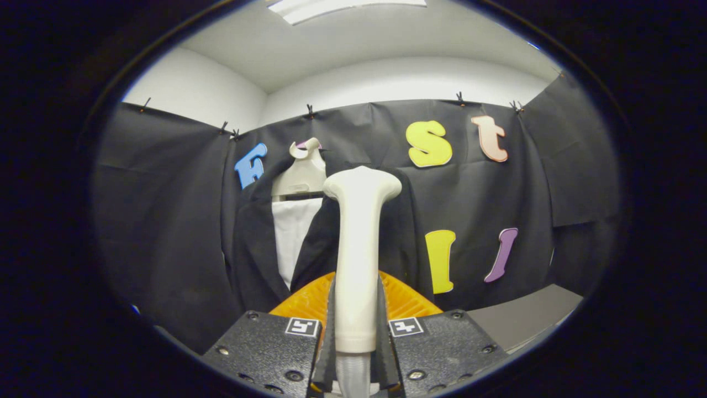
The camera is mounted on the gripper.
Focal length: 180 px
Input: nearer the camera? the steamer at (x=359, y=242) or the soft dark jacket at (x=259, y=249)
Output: From the camera's viewpoint, the closer of the steamer at (x=359, y=242) and the soft dark jacket at (x=259, y=249) is the steamer.
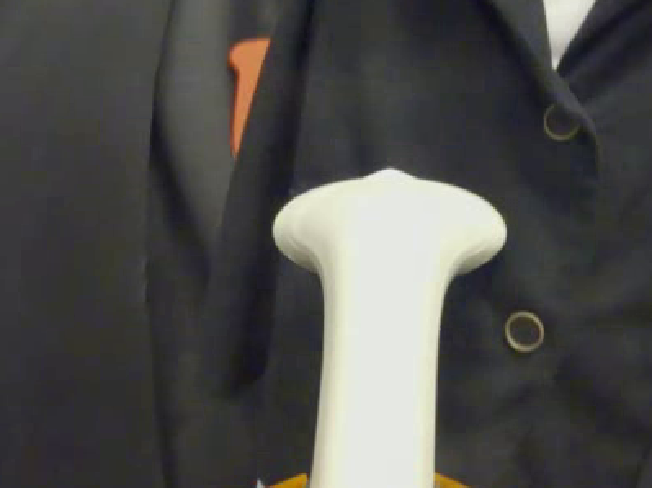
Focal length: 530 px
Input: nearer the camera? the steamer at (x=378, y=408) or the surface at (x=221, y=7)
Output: From the camera's viewpoint, the closer of the steamer at (x=378, y=408) and the surface at (x=221, y=7) is the steamer at (x=378, y=408).
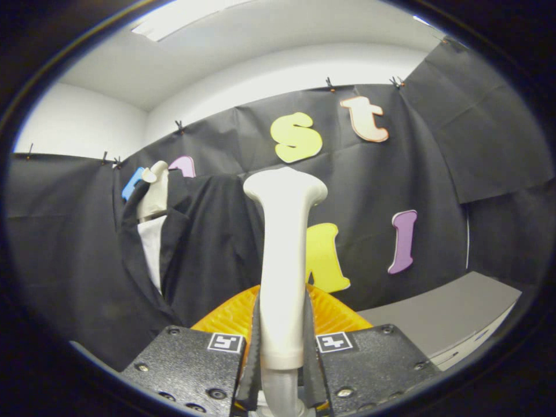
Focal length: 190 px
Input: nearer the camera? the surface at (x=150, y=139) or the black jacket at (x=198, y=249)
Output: From the camera's viewpoint, the closer of the surface at (x=150, y=139) and the black jacket at (x=198, y=249) is the black jacket at (x=198, y=249).
